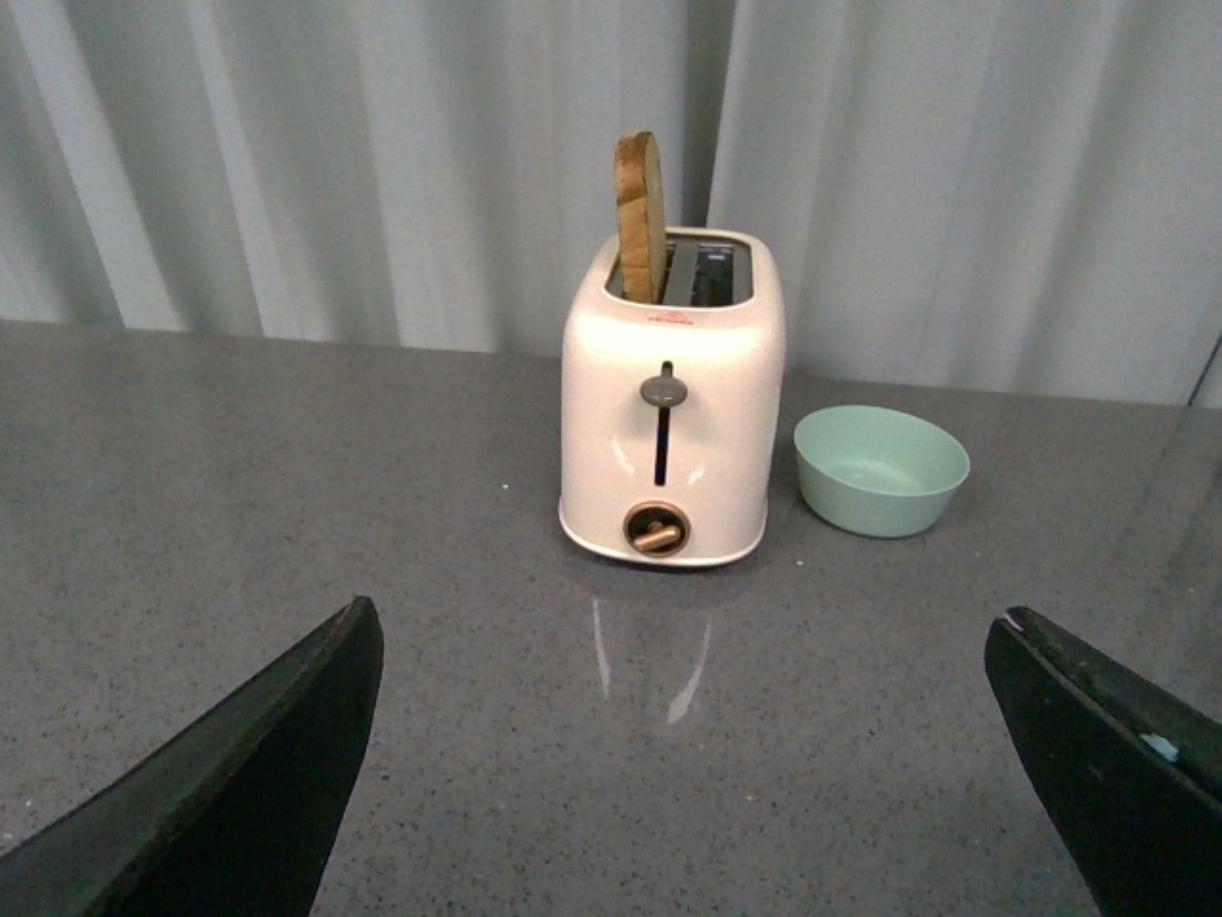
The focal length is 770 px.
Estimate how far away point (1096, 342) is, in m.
0.69
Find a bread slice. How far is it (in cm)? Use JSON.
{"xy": [638, 163], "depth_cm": 43.0}
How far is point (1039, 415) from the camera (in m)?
0.68
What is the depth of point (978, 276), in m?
0.68
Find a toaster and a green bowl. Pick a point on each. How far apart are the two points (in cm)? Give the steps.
Toaster: at (669, 383), depth ~ 38.4 cm
Green bowl: at (881, 472), depth ~ 58.0 cm
Offset in the image plane ~ 18.3 cm
Depth offset = 58.0 - 38.4 = 19.6 cm
Straight-line distance = sqrt(offset in the image plane**2 + depth offset**2) = sqrt(18.3**2 + 19.6**2) = 26.8 cm
